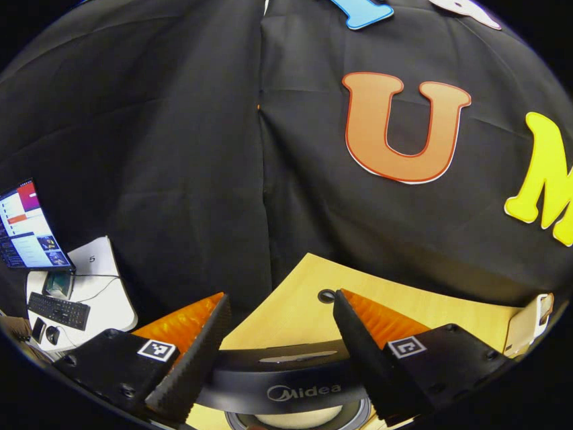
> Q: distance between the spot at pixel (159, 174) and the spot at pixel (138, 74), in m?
Roughly 0.360 metres
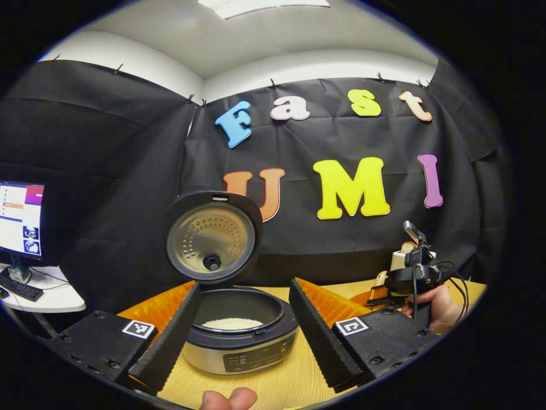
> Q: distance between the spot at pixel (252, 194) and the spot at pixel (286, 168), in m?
Roughly 0.204 metres
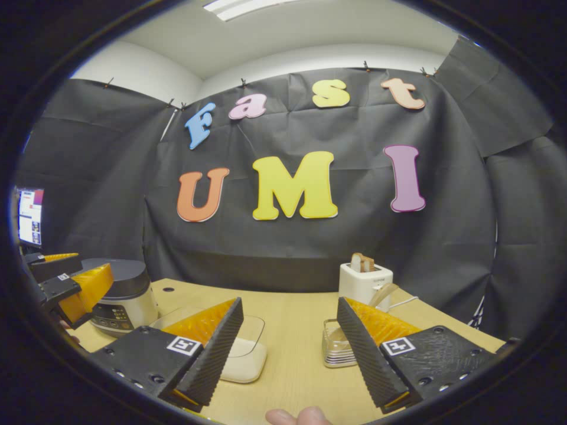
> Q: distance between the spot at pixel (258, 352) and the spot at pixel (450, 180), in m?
Roughly 0.992 metres
